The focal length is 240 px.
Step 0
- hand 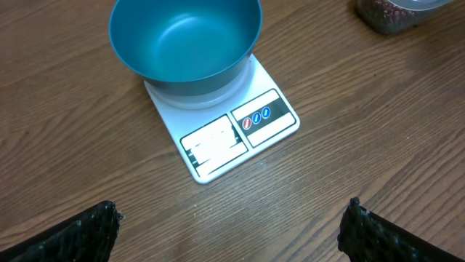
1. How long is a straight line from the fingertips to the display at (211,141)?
0.198 m.
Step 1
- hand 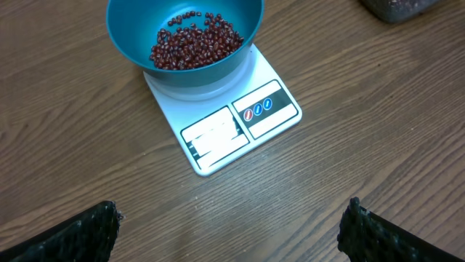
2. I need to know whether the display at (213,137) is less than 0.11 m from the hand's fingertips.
No.
